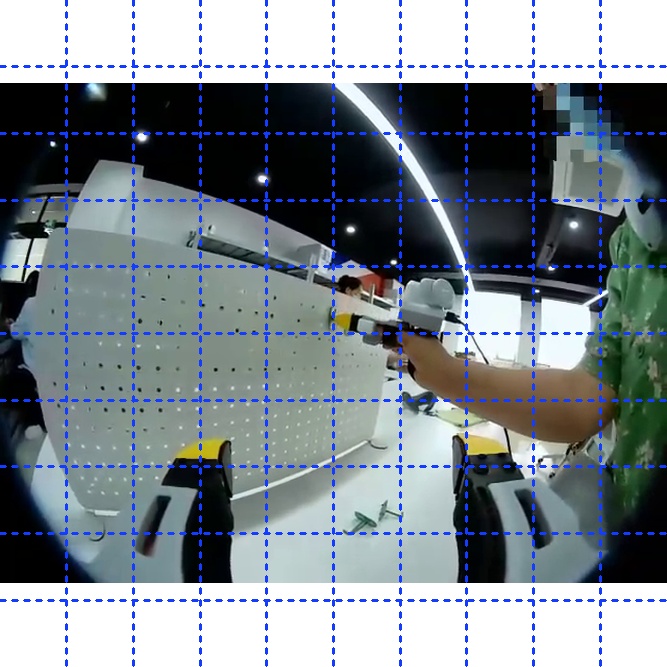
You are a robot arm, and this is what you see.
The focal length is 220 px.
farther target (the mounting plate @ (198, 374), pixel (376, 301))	pixel (376, 301)
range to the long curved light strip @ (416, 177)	5 ft
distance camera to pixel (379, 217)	10 ft
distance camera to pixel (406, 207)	9 ft
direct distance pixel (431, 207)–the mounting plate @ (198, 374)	9 ft
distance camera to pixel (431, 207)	6 ft
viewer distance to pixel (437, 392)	1 ft
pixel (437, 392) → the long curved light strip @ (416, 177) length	7 ft
